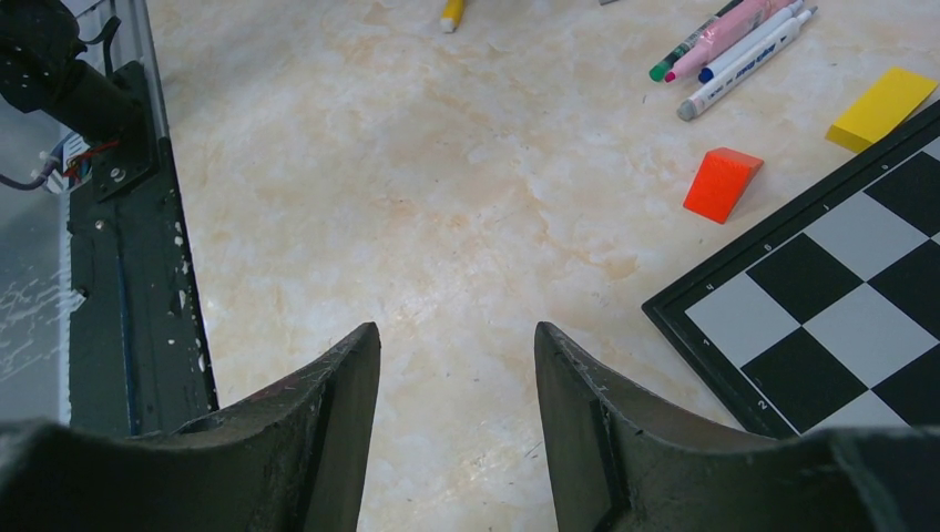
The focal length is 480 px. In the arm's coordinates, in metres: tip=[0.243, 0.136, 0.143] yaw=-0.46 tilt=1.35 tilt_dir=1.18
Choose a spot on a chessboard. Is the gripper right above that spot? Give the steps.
Chessboard: pixel (821, 321)
Spot straight below the gripper: (530, 412)
Offset right in the picture ≈ 0.142 m
Offset up in the picture ≈ 0.029 m
Picture right, in the arm's axes = (cos(yaw), sin(yaw)) = (cos(-0.46), sin(-0.46)) = (0.896, -0.444)
Picture up, in the arm's axes = (-sin(yaw), cos(yaw)) = (0.444, 0.896)
Move = offset right × picture right + offset up × picture up = 0.142 × (0.896, -0.444) + 0.029 × (0.444, 0.896) = (0.140, -0.037) m
New position = tip + move = (0.243, 0.136) + (0.140, -0.037) = (0.383, 0.099) m
Distance to move = √(0.140² + (-0.037)²) = 0.145 m
Lined up (within 0.02 m)? 0.145 ≥ 0.02, so no
